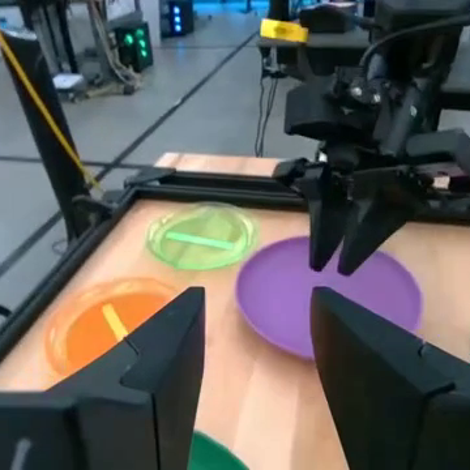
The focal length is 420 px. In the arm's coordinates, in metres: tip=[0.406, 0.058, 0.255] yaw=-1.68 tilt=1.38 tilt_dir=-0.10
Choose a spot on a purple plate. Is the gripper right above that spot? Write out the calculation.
Purple plate: pixel (277, 280)
Where the gripper would land: below the picture
Gap right in the picture ≈ 0.040 m
Gap up in the picture ≈ 0.330 m
Picture right, in the arm's axes = (cos(yaw), sin(yaw)) = (cos(-1.68), sin(-1.68)) = (-0.109, -0.994)
Picture up, in the arm's axes = (-sin(yaw), cos(yaw)) = (0.994, -0.109)
Move = gap right * picture right + gap up * picture up = 0.040 * (-0.109, -0.994) + 0.330 * (0.994, -0.109) = (0.324, -0.076) m
Target = tip + move = (0.406, 0.058) + (0.324, -0.076) = (0.730, -0.018) m
Distance to move = sqrt(0.324^2 + (-0.076)^2) = 0.333 m
Lined up (within 0.02 m)? 0.333 >= 0.02, so no
